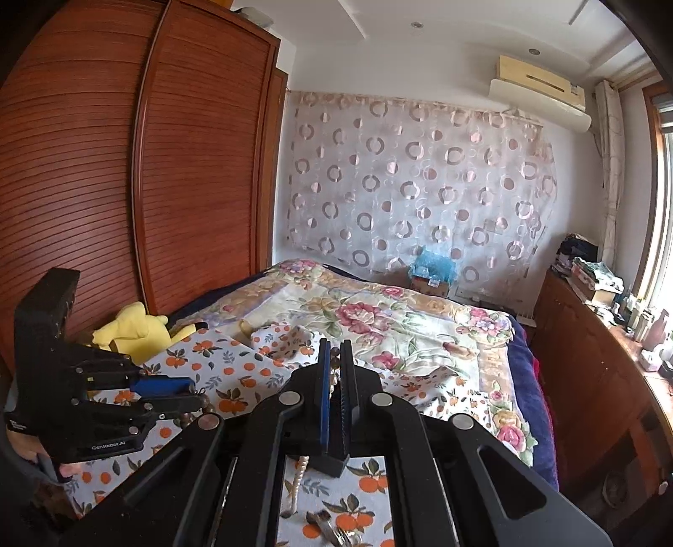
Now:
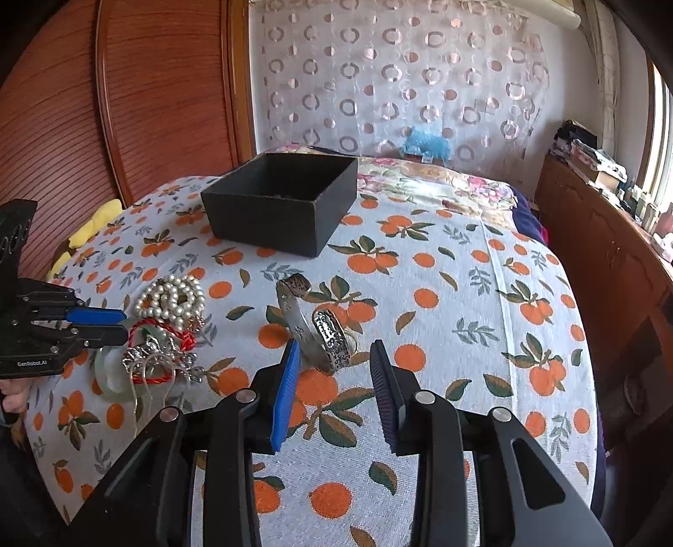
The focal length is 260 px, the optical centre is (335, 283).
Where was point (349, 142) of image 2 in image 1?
[362, 256]
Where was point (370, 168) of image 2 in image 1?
[379, 299]
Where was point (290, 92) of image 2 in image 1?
[312, 196]
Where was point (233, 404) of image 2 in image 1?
on the gripper
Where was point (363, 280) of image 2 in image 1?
[367, 497]
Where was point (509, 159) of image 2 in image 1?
[512, 279]
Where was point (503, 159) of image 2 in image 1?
[506, 280]
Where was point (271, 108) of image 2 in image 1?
[292, 209]
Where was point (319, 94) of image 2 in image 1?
[339, 203]
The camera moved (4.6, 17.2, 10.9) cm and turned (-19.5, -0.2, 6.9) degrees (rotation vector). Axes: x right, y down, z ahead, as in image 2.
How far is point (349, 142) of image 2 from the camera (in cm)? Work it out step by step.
In image 1: (362, 256)
Lens distortion: too large to triangulate
Estimated depth ≈ 190.4 cm
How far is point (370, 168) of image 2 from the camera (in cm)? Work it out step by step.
In image 1: (379, 299)
Lens distortion: too large to triangulate
Estimated depth ≈ 120.5 cm
